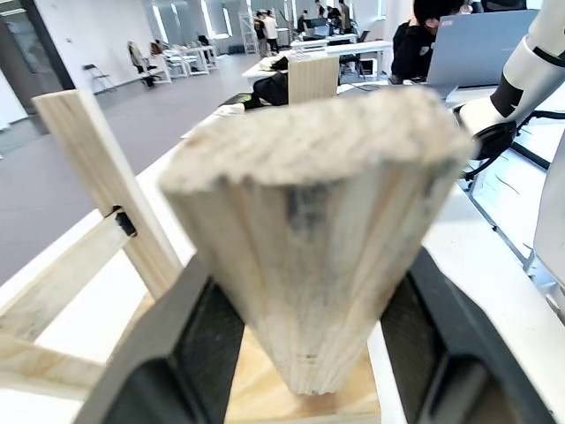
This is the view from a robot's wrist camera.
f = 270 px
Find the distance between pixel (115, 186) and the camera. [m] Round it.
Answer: 0.17m
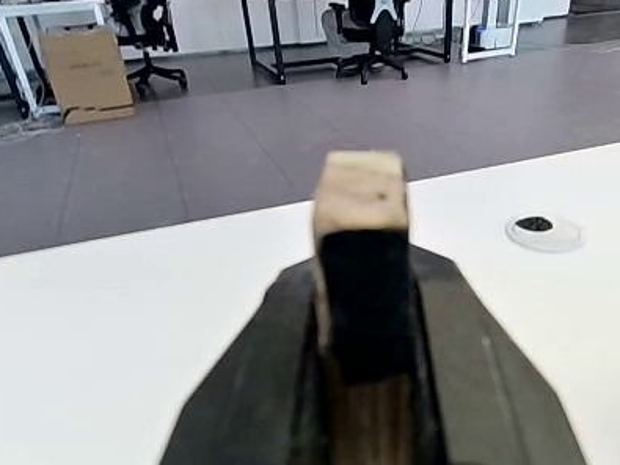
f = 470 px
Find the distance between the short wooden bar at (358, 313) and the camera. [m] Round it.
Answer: 0.07m
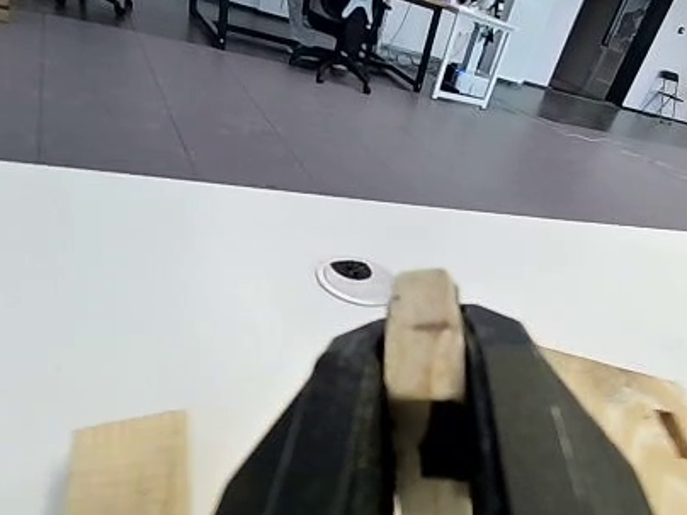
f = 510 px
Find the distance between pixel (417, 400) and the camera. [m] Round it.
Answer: 0.07m
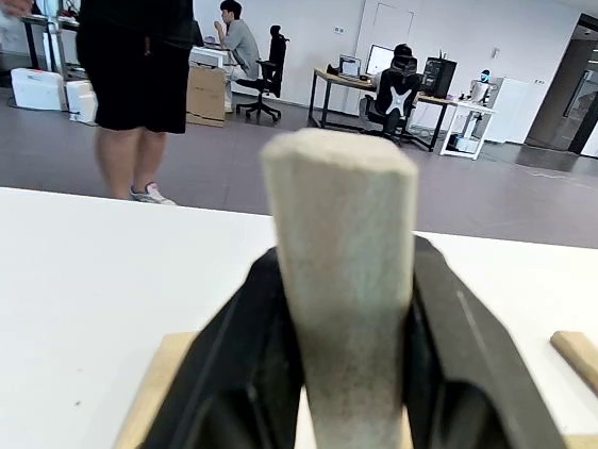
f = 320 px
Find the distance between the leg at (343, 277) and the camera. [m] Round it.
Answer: 0.06m
